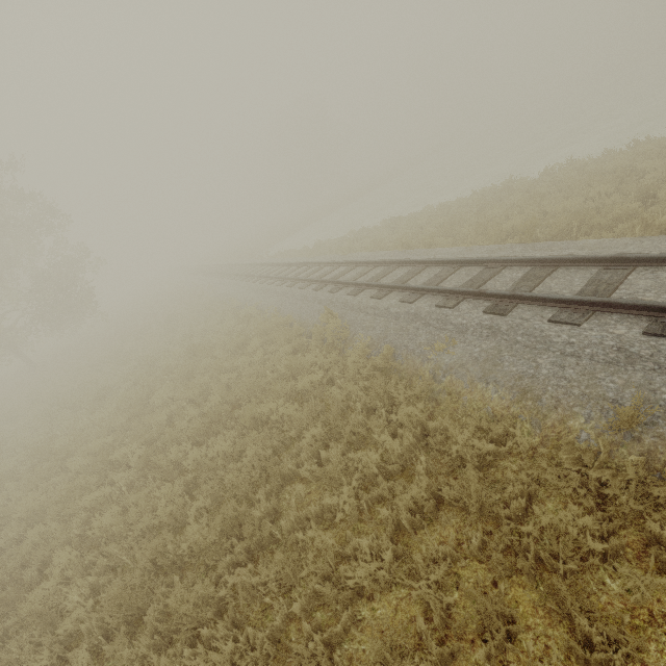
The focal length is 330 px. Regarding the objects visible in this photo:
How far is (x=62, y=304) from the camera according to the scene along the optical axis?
22.0 m

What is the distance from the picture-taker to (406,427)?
5.52 metres

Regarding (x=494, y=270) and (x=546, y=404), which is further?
(x=494, y=270)

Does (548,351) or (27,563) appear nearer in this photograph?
(548,351)

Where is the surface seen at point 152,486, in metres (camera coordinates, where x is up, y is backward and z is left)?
(-3.11, -6.75, 3.66)

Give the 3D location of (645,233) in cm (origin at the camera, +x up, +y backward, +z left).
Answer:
(215, -721, -677)

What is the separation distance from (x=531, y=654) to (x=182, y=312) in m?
20.8

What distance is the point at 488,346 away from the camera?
5918 mm

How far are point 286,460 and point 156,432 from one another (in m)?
4.57

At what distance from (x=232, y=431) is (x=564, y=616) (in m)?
5.93

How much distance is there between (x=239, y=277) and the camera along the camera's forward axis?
2178 cm

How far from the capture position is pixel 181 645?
3857 millimetres

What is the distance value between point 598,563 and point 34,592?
26.0ft

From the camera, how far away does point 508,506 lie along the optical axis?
3863 mm

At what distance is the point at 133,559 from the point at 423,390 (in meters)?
5.66

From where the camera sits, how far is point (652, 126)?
705 inches

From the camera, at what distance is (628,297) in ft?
17.5

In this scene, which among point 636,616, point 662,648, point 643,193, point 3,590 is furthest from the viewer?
point 643,193

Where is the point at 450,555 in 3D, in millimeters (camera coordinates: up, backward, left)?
(-2506, -3756, -1320)

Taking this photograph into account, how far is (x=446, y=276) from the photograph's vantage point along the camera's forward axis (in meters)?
8.73

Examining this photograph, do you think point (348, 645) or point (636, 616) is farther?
point (348, 645)

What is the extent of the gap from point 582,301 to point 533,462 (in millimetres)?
2823

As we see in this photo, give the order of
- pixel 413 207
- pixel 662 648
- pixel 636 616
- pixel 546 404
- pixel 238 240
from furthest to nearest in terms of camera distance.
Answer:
1. pixel 238 240
2. pixel 413 207
3. pixel 546 404
4. pixel 636 616
5. pixel 662 648
